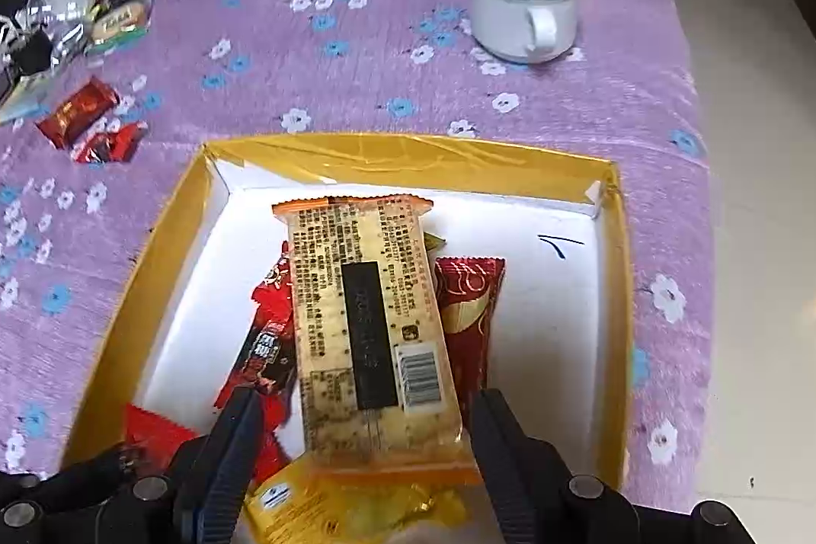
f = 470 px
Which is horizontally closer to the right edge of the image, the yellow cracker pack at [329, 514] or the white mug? the white mug
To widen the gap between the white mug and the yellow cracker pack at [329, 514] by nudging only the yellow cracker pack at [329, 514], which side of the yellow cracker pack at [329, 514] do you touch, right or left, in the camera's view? right
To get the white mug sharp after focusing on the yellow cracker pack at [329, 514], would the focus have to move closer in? no
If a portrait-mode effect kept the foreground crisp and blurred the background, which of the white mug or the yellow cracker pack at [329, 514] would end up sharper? the yellow cracker pack
